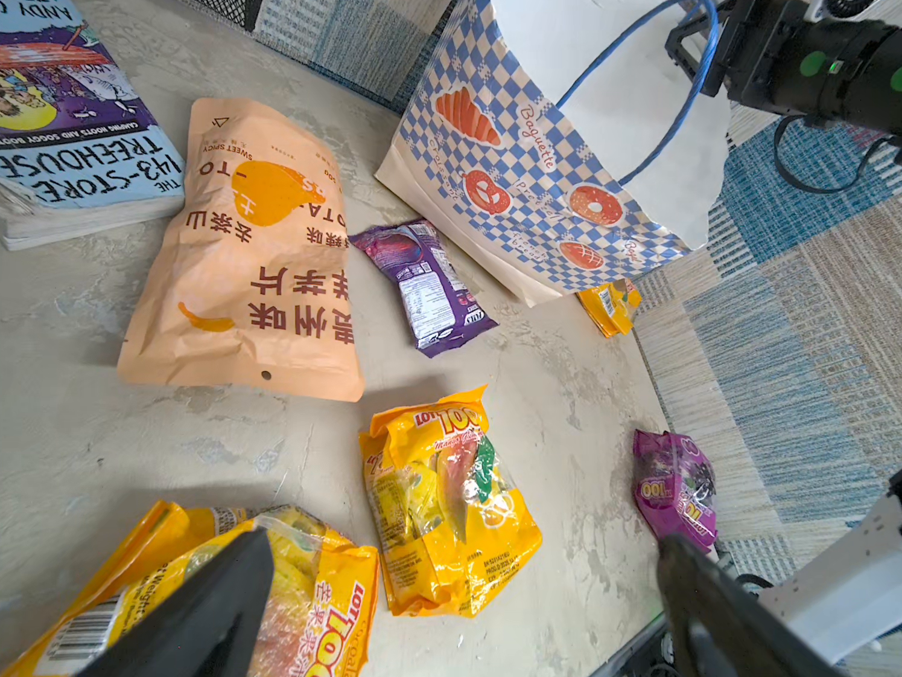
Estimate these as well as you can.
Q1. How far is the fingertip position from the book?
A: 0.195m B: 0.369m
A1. B

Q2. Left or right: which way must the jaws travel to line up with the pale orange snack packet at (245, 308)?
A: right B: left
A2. B

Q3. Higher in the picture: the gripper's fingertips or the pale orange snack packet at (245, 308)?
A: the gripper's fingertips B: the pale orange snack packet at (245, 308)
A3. B

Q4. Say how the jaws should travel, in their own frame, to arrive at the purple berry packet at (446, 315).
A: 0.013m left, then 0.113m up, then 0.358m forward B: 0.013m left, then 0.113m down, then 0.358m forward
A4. B

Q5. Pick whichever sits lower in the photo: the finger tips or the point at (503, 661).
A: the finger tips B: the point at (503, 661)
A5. B

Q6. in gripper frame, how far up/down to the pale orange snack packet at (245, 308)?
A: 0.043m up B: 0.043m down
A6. B

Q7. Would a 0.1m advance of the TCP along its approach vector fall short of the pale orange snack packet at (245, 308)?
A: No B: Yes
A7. B

